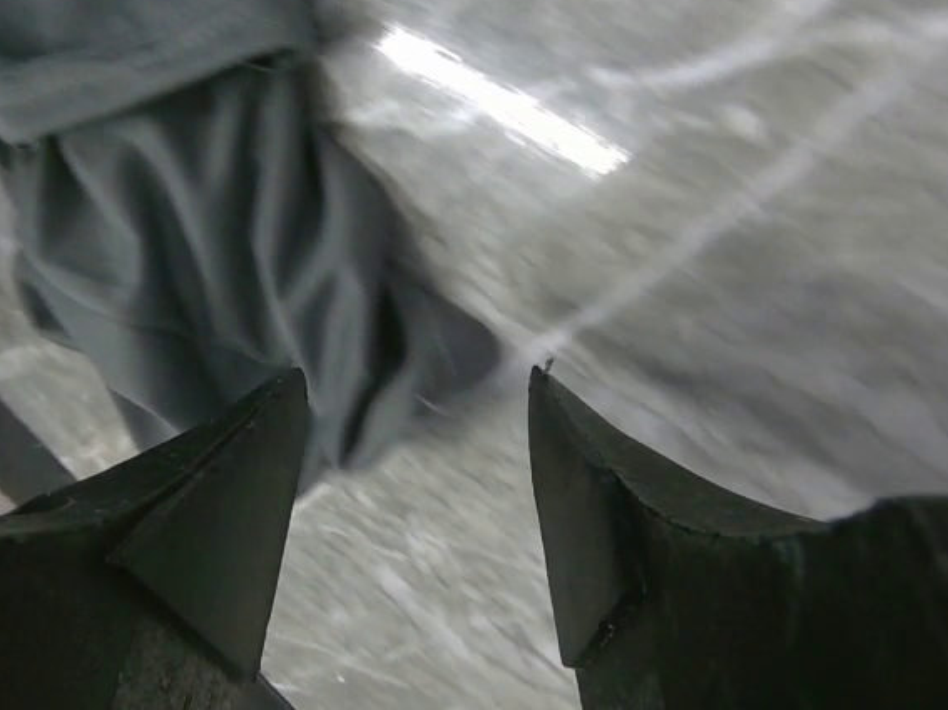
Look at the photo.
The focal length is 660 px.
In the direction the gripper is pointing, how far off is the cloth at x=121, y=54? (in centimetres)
Around 7.8 cm forward.
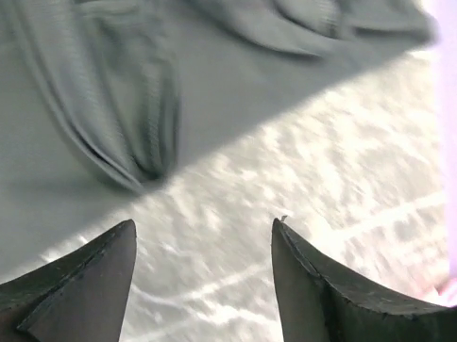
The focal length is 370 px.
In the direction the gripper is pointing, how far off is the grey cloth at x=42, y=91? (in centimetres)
Around 7.5 cm forward.
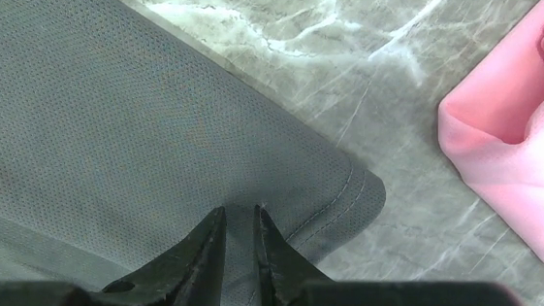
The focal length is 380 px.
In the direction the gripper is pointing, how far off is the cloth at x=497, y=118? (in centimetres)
Around 2.6 cm forward.
